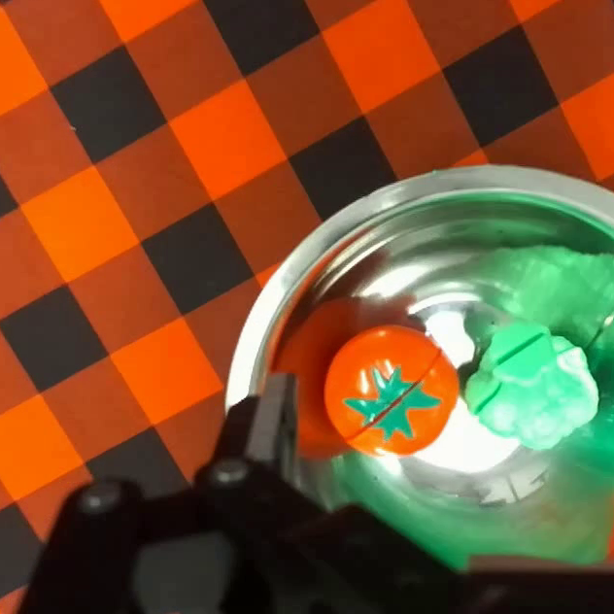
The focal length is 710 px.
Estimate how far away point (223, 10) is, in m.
0.330
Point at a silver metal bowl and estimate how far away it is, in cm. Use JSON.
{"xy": [382, 256], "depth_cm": 30.1}
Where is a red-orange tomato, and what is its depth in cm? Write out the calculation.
Position in the image: (391, 380)
Edge pixels: (324, 390), (458, 390)
Span in the image = 458 − 324 = 134 px
True span ≈ 6.0 cm
Depth = focal length × true span ÷ span in the image = 710 × 6.0 ÷ 134 = 31.8 cm
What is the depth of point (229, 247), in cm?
34.8
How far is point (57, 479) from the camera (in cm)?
36.9
